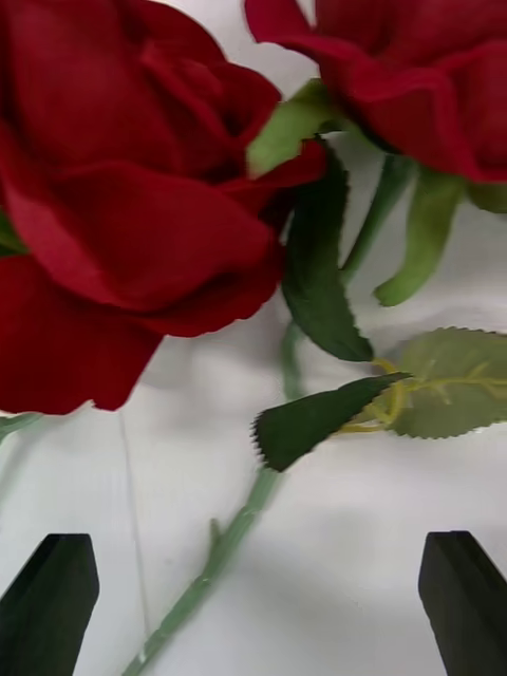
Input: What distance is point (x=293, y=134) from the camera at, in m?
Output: 0.069
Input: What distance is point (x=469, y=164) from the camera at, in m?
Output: 0.065
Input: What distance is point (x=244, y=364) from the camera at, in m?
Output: 0.136
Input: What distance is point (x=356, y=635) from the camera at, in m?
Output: 0.139
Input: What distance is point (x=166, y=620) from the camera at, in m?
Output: 0.159
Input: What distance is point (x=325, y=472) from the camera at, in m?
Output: 0.134
